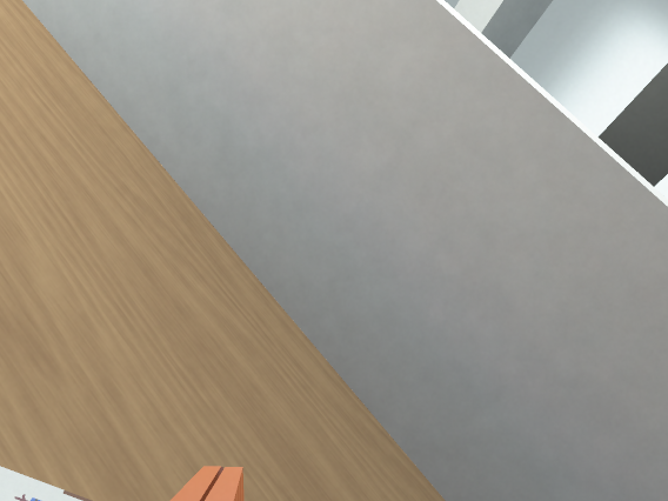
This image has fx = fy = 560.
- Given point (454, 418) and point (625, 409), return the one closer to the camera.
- Point (625, 409) sits closer.
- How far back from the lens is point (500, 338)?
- It's 63.2cm away.
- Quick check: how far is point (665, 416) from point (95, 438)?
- It's about 51.2cm.
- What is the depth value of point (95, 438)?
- Roughly 39.3cm from the viewpoint.
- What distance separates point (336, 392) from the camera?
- The depth is 50.6cm.
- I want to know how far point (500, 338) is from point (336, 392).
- Roughly 22.8cm in a straight line.
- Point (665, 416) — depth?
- About 53.6cm.
